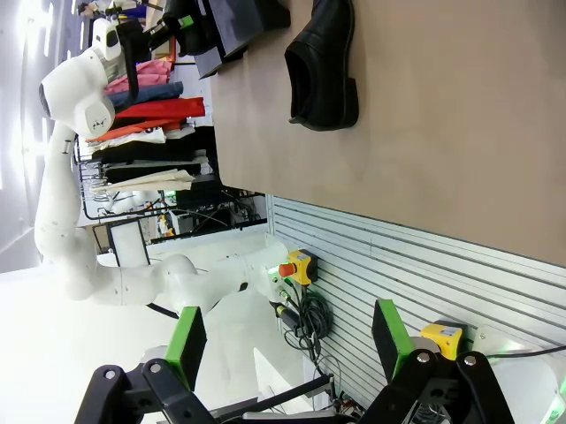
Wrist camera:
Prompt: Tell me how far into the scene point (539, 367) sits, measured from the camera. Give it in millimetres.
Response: It's about 327 millimetres away.

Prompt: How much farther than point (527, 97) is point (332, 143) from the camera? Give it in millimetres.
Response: 299 millimetres, approximately.

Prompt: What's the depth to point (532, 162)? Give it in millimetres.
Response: It's 246 millimetres away.

